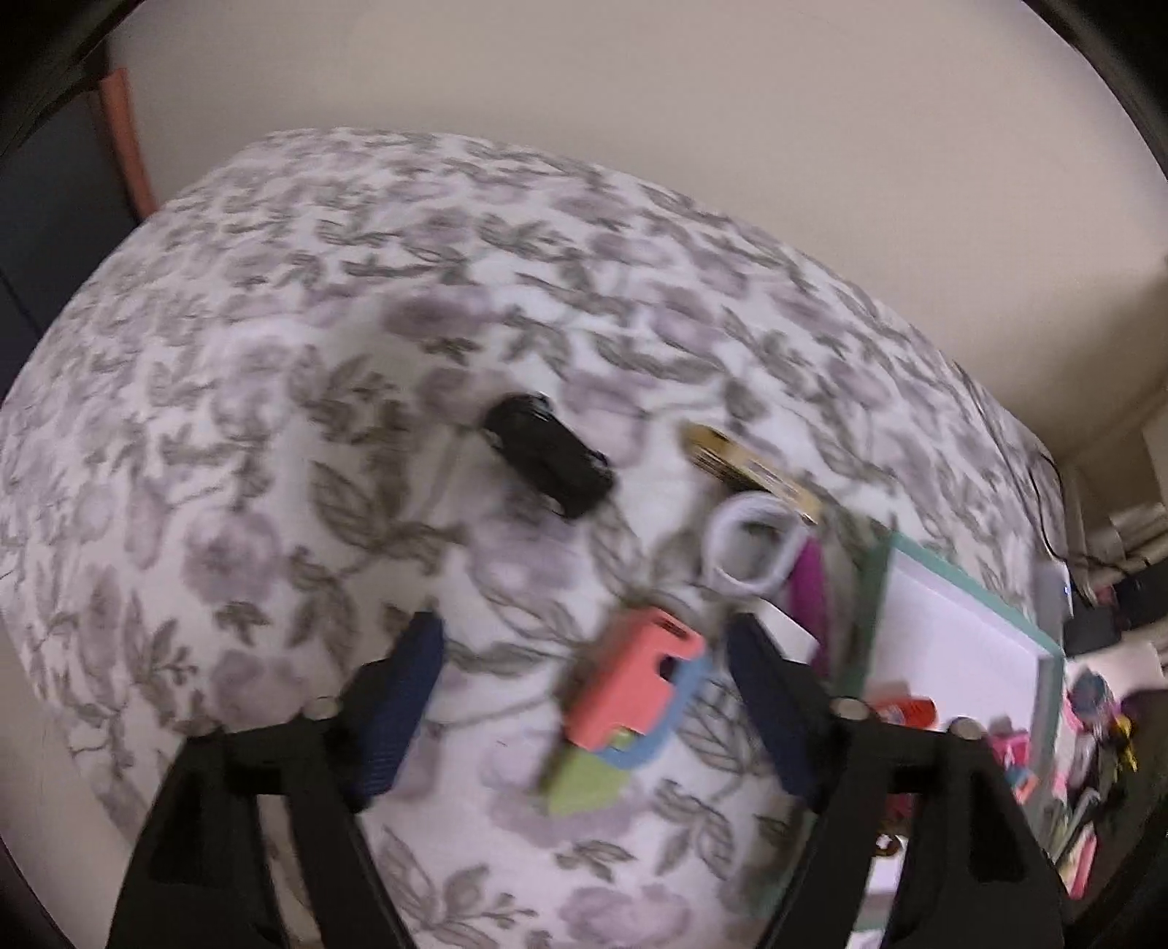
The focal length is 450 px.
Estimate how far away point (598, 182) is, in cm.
36.2
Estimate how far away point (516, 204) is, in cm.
32.9
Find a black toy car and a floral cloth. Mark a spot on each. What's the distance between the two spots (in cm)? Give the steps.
Black toy car: at (574, 476), depth: about 20.6 cm
Floral cloth: at (245, 463), depth: about 20.6 cm
Difference in the image plane: about 19.2 cm
Depth difference = 20.6 - 20.6 = 0.0 cm
Total distance = sqrt(difference in the image plane^2 + depth difference^2) = sqrt(19.2^2 + 0.0^2) = 19.2 cm
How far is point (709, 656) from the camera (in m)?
0.208
